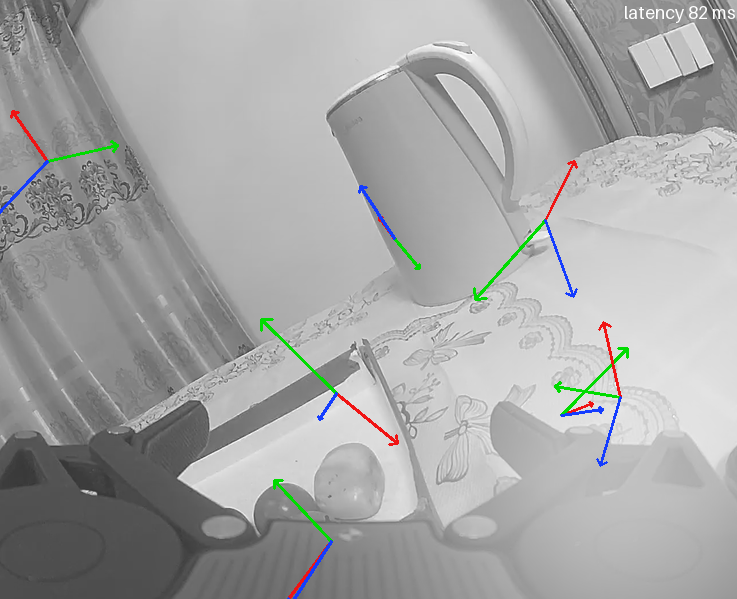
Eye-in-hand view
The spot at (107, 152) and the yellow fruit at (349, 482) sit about 145.9 centimetres from each other.
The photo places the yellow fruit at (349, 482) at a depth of 20.0 centimetres.
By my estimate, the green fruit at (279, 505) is 19.8 centimetres from the camera.
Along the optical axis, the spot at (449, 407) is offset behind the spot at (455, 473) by 5.3 centimetres.
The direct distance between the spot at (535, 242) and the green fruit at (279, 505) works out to 32.7 centimetres.
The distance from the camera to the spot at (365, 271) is 122.5 centimetres.
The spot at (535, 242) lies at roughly 39.2 centimetres from the camera.
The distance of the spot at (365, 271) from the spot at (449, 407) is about 98.6 centimetres.
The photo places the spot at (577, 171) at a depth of 58.3 centimetres.
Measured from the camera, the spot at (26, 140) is 93.6 centimetres away.
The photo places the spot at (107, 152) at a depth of 120.0 centimetres.
